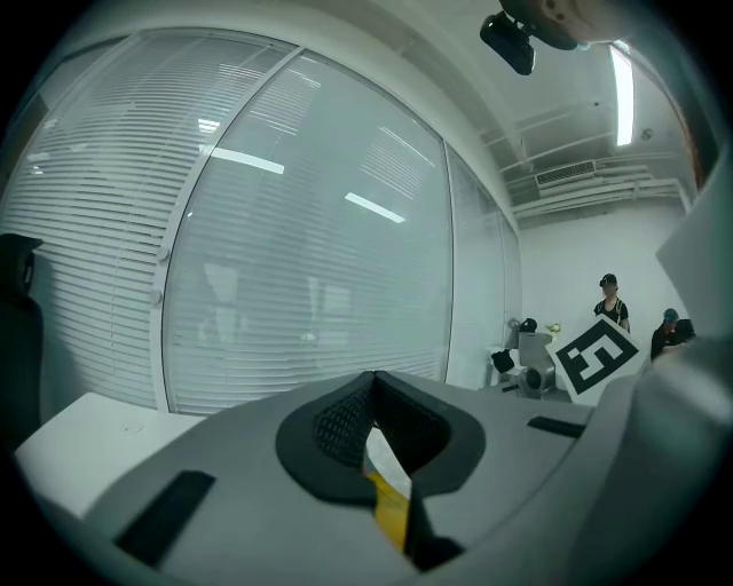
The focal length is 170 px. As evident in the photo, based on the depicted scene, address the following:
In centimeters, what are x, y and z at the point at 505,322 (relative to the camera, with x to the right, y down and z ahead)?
(140.2, 32.1, 148.1)

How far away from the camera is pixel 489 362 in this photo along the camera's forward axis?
1.213 metres

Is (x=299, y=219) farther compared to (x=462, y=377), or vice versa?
(x=462, y=377)

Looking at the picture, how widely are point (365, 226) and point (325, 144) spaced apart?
0.329 m

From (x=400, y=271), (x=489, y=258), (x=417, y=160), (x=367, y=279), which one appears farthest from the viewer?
(x=489, y=258)

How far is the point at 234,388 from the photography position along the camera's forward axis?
33.2 cm

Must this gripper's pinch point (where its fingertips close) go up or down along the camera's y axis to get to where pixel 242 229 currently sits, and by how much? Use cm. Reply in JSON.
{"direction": "up", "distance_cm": 20.7}

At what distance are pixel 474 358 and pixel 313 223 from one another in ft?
4.017

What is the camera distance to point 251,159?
361 millimetres

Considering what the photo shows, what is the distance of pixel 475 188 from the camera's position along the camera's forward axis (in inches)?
48.16

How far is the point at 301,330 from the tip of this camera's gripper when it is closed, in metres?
0.386

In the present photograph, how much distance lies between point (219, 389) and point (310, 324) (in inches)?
11.61

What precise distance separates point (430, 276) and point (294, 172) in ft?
2.142

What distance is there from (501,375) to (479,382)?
283 millimetres

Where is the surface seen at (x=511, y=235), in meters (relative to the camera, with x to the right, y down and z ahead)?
(1.929, -0.752, 1.883)

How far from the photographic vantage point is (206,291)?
1.033ft

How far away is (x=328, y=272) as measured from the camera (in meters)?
0.491

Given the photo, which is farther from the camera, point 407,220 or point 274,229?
point 407,220

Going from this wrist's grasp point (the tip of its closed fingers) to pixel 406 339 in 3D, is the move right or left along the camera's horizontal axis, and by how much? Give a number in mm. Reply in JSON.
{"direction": "right", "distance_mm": 140}

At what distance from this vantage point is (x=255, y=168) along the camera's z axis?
0.371 metres

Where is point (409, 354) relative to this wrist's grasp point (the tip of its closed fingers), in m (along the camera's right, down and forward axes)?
(0.157, 0.202, 0.551)

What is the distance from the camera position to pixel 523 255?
2.161m

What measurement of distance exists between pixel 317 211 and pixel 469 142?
1961mm

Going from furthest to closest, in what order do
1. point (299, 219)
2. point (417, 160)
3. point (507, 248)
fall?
1. point (507, 248)
2. point (417, 160)
3. point (299, 219)

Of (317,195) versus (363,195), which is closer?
(317,195)

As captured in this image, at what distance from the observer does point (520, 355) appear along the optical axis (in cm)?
104.9

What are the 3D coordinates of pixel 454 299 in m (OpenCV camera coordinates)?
(0.450, 0.045, 0.852)
